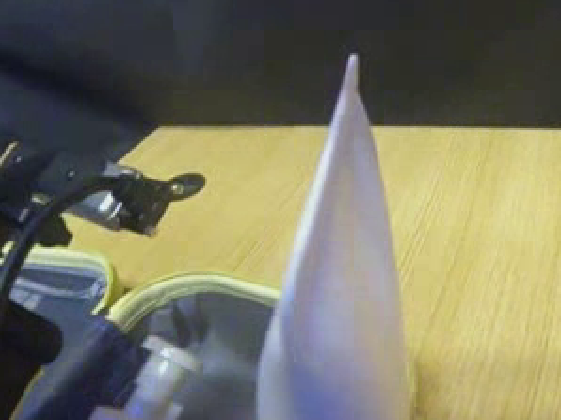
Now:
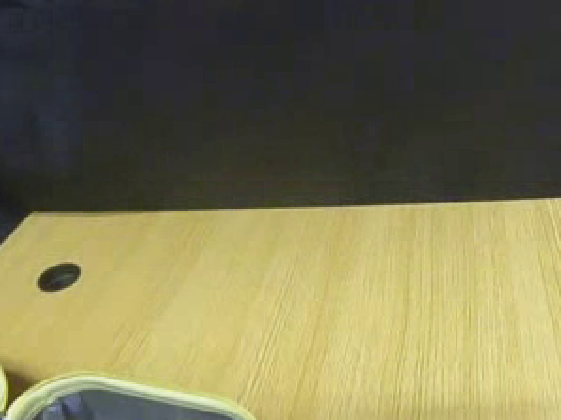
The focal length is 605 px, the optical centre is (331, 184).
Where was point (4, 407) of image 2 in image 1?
[108, 304]
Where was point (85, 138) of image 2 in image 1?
[224, 45]
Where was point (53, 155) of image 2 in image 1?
[185, 59]
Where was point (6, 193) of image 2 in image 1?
[135, 106]
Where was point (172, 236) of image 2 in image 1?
[309, 154]
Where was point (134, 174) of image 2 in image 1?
[274, 86]
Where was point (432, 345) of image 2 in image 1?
out of view
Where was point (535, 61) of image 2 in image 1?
out of view
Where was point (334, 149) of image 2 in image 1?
[491, 64]
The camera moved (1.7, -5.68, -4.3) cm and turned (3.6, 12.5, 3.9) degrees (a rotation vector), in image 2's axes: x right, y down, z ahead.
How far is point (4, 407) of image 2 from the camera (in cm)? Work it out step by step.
Match in image 1: (108, 304)
Lens distortion: too large to triangulate
Depth ≈ 35.7 cm
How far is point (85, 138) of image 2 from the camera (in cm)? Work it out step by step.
Match in image 1: (224, 45)
Lens distortion: too large to triangulate
Depth ≈ 60.9 cm
